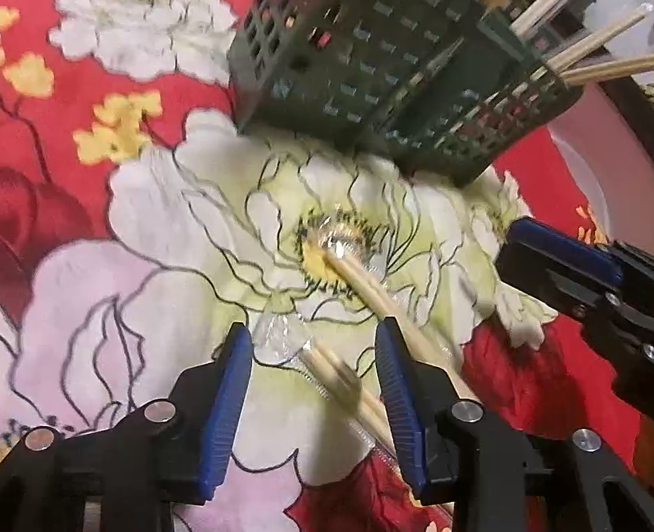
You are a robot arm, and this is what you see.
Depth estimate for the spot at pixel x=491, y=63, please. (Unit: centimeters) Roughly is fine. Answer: 17 cm
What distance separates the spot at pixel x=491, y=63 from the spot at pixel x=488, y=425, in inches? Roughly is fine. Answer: 7 in
